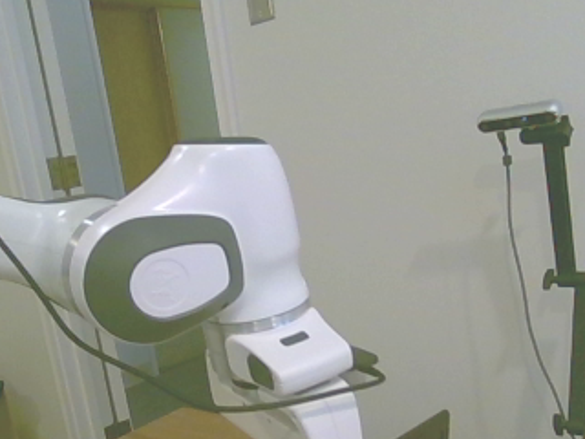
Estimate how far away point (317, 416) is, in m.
0.502
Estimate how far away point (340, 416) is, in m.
0.510
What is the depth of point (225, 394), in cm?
64.0
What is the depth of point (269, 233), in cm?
51.1
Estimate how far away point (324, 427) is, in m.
0.504
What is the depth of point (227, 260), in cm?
48.5
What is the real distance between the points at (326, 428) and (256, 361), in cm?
6.9
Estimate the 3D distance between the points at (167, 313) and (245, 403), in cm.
15.8
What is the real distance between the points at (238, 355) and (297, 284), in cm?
6.9
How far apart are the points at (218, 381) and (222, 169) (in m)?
0.222
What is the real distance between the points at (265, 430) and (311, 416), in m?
0.092
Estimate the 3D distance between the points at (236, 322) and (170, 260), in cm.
8.7
